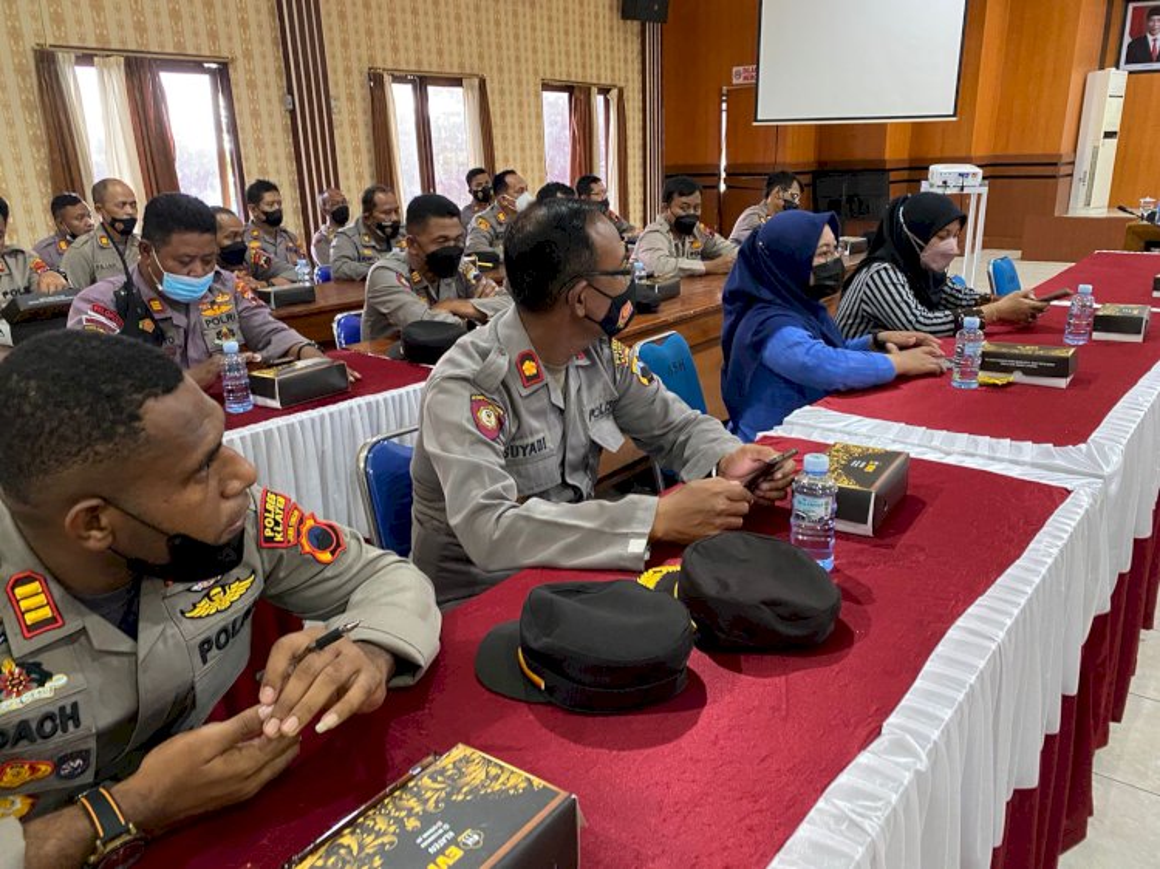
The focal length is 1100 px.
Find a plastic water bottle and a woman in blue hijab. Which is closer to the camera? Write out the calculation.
Plastic water bottle: pixel (814, 511), depth ≈ 144.5 cm
Woman in blue hijab: pixel (800, 328), depth ≈ 227.7 cm
Depths: 144.5 < 227.7
Closer to the camera: plastic water bottle
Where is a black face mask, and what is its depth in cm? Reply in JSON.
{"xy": [187, 555], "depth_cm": 107.8}
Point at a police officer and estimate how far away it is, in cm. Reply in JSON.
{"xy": [560, 425], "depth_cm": 171.9}
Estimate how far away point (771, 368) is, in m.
2.295
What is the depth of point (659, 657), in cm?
110.8
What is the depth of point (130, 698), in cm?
111.7
